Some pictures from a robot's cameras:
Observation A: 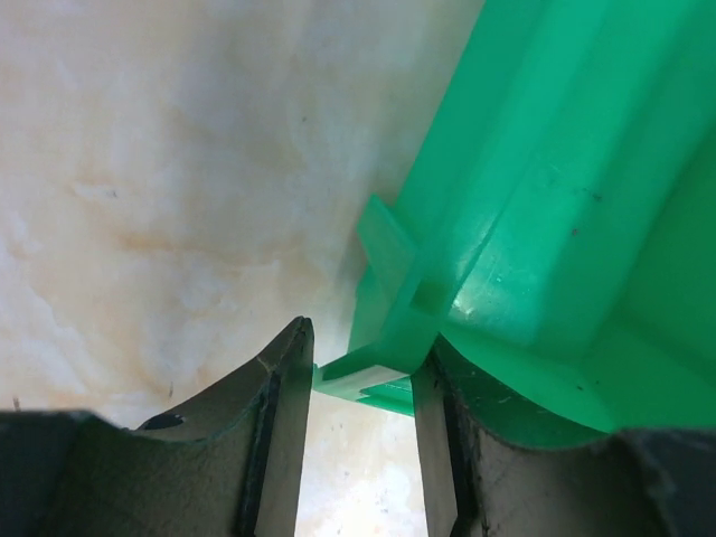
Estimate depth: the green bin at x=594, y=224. 18.0 cm.
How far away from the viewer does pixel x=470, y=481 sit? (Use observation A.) 7.1 cm.
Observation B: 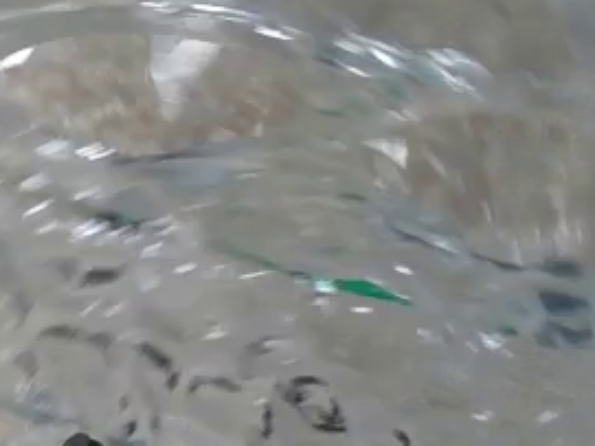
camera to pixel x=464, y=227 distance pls 20.3 cm.
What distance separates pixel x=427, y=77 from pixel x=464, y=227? 3.2 cm.
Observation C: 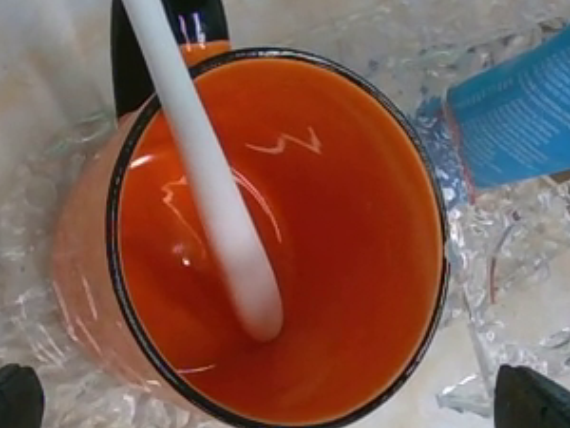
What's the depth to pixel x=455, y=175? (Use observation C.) 22.2 cm.
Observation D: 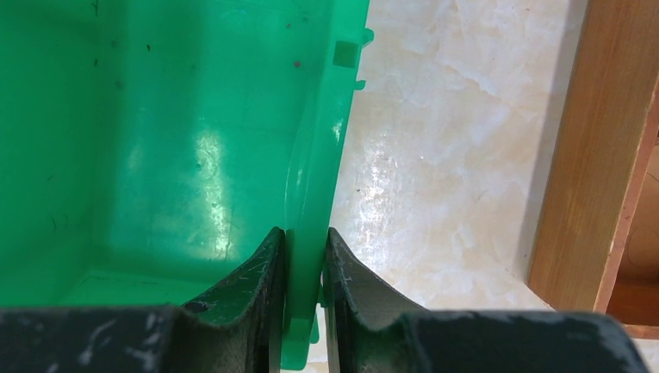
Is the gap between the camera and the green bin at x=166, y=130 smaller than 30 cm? Yep.
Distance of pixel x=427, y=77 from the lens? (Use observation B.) 20.3 cm.
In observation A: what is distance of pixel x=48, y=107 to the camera 14.9 cm.
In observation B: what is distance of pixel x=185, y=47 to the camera 21.3 cm.
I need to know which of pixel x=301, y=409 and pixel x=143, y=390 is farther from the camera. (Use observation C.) Pixel x=143, y=390.
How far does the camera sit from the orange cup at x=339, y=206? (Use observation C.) 23.0 cm.
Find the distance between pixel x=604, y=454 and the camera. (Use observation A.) 3.8 cm.
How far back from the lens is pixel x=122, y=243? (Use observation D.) 19.0 cm.
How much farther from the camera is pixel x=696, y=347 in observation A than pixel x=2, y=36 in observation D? 4.7 cm.
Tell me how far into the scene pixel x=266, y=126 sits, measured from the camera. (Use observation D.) 18.3 cm.
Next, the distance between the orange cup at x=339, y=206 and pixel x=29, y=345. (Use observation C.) 10.3 cm.
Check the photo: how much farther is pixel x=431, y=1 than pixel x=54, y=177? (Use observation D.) 3.2 cm.
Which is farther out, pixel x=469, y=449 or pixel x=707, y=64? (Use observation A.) Pixel x=707, y=64.
